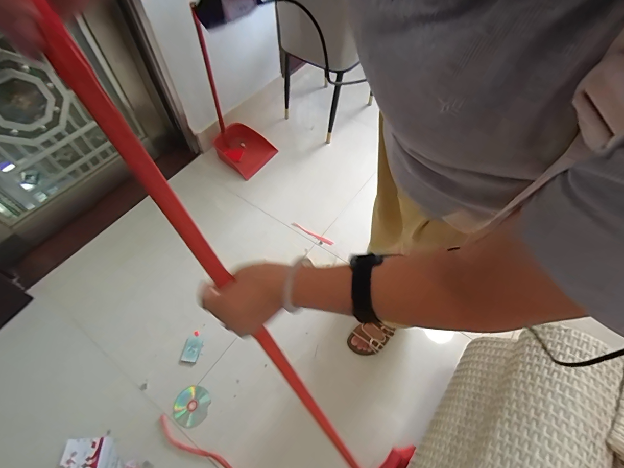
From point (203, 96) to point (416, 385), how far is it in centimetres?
166.4

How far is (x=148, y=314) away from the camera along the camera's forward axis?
1246 mm

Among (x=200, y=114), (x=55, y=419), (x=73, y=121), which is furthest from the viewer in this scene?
(x=200, y=114)

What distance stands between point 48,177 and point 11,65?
16.26 inches

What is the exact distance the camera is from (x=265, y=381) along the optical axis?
111.2cm

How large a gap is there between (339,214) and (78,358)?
1152mm

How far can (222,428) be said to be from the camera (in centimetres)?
100.6

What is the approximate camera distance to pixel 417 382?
1.096 m

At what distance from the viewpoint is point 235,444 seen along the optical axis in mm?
988

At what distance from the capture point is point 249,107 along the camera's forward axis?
1981 millimetres

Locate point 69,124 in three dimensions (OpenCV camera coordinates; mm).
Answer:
(-1029, -463, 1361)

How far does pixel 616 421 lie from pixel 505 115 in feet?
2.428

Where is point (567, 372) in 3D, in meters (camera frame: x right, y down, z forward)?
(0.508, 0.274, 0.637)

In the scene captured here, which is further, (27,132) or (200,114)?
(200,114)

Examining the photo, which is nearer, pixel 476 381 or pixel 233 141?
pixel 476 381

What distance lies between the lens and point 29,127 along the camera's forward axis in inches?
47.14

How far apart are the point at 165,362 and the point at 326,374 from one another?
58.4 cm

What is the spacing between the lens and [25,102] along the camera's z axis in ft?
3.844

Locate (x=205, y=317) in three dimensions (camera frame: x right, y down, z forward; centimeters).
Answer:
(-41.1, 32.0, 123.8)

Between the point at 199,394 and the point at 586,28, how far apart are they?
48.80 inches

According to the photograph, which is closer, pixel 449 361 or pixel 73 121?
pixel 449 361

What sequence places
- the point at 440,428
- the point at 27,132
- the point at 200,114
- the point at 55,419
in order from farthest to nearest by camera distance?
the point at 200,114
the point at 27,132
the point at 55,419
the point at 440,428

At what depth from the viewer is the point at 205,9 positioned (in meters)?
0.339
